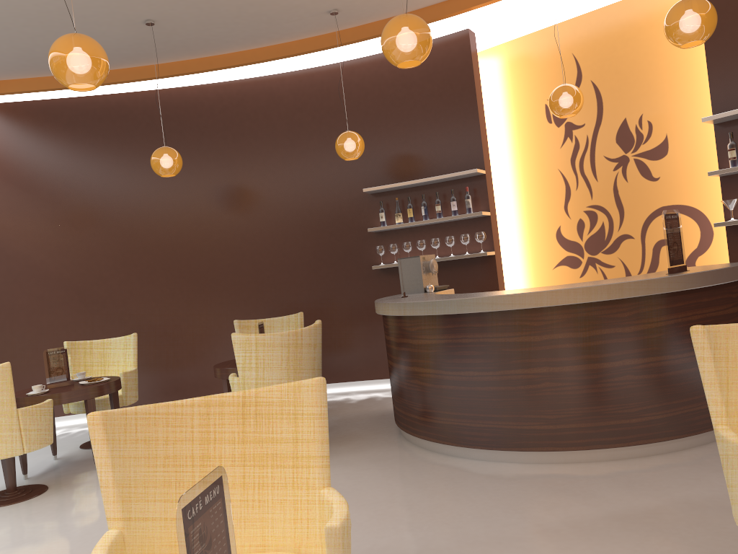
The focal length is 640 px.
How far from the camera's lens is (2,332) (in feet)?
24.2

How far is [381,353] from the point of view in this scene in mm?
7386

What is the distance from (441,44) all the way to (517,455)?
465 centimetres

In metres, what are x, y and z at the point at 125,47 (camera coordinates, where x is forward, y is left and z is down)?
(6.75, 2.58, -2.42)

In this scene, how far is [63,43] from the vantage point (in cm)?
328

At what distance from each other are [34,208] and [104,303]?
1357 mm

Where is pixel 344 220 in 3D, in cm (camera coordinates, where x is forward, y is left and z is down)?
(744, 28, -66)

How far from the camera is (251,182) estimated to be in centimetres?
759

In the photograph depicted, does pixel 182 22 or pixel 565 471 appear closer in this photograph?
pixel 565 471

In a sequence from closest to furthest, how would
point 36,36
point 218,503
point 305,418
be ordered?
point 218,503 → point 305,418 → point 36,36

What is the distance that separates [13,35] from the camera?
20.1 ft

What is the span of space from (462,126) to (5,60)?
488cm

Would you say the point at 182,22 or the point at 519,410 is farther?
the point at 182,22

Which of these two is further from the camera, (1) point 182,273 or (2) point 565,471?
(1) point 182,273

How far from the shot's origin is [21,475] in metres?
5.34

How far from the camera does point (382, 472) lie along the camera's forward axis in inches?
168

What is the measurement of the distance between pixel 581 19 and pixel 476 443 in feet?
16.0

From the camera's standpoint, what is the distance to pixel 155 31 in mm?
6423

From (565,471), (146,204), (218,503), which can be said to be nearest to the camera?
(218,503)

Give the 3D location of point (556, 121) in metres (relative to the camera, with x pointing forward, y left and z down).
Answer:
(7.07, -2.08, -1.72)

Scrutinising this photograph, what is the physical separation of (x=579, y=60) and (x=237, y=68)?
3.82 metres

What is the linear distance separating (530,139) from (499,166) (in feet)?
1.55

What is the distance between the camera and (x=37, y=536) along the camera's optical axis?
384cm
